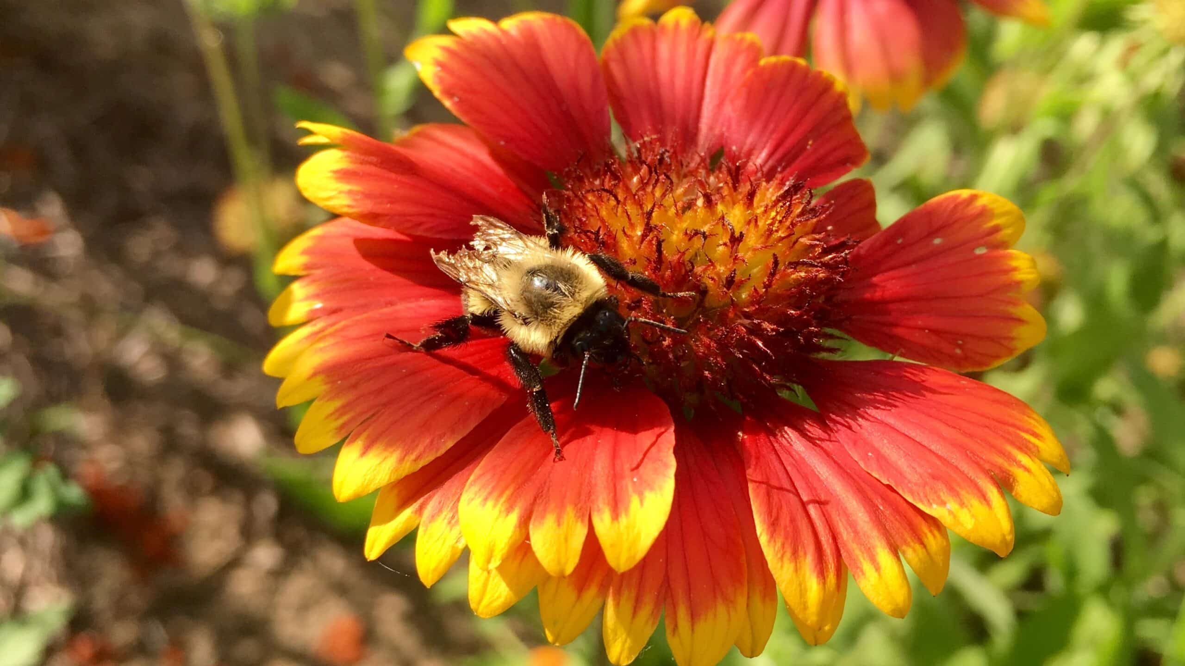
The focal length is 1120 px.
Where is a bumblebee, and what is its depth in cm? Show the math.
Position in the image: (539, 304)
Edges: (433, 261), (684, 332)
Apparent size = √((684 - 433)² + (332 - 261)²) = 261 px
True size ≈ 1.9 cm
Distance from the camera = focal length × true size / apparent size = 1120 × 1.9 / 261 = 8.2 cm
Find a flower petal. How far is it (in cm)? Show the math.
Position in the image: (941, 443)
Edges: (813, 374), (1059, 505)
Apparent size = √((1059 - 813)² + (505 - 374)²) = 279 px
True size ≈ 2.0 cm
Distance from the camera = focal length × true size / apparent size = 1120 × 2.0 / 279 = 8.0 cm
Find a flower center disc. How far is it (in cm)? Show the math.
Position in the image: (710, 261)
Edges: (577, 169), (814, 353)
Apparent size = √((814 - 577)² + (353 - 169)²) = 300 px
True size ≈ 2.3 cm
Distance from the camera = focal length × true size / apparent size = 1120 × 2.3 / 300 = 8.6 cm
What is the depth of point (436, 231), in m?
0.088
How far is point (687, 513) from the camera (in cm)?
7.5
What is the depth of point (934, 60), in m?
0.114
